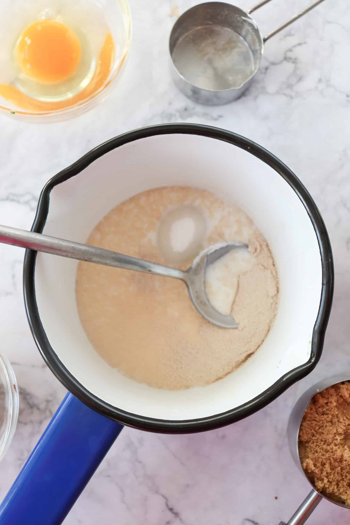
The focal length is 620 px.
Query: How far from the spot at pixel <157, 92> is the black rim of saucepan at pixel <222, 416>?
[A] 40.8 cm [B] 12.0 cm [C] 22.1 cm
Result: [C] 22.1 cm
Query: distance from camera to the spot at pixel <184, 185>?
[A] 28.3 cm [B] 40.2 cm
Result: [B] 40.2 cm
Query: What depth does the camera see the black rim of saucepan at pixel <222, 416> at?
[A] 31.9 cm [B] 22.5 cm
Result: [A] 31.9 cm
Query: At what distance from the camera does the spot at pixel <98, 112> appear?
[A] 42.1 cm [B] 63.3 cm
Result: [A] 42.1 cm
